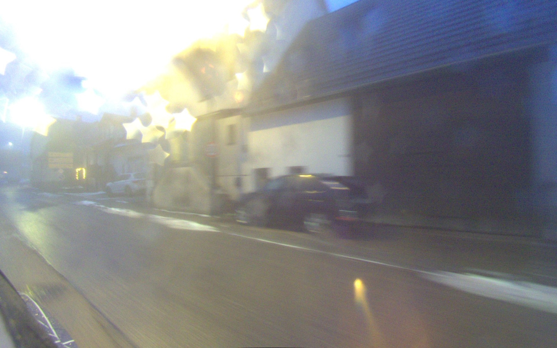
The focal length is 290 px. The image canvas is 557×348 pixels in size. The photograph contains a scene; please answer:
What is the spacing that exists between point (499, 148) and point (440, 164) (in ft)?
3.90

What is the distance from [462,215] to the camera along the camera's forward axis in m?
6.84

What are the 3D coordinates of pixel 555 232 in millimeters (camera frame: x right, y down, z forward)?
(5639, 1157, 5790)

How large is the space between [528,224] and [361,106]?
466cm

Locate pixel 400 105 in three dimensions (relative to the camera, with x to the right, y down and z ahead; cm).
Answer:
(337, -175, 774)

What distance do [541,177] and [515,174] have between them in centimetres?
43

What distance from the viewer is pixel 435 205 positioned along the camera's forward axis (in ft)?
23.6

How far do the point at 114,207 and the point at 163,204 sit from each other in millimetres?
2350

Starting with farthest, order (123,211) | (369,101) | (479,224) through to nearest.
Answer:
1. (123,211)
2. (369,101)
3. (479,224)

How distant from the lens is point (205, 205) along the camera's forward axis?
35.9 feet

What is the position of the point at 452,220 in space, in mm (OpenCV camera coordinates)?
(4272, 1113, 6934)

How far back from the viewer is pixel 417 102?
24.5 feet

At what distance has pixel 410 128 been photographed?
757cm

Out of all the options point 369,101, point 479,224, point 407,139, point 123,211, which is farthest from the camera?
point 123,211

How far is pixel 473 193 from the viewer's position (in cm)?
670

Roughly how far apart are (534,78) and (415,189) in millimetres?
3273

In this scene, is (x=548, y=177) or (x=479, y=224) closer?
(x=548, y=177)

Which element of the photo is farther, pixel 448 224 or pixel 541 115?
pixel 448 224

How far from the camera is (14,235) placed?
7.34 m

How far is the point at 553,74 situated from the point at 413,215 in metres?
4.02

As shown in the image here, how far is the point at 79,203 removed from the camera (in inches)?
652

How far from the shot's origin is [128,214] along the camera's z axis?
460 inches

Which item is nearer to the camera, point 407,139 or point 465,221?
point 465,221
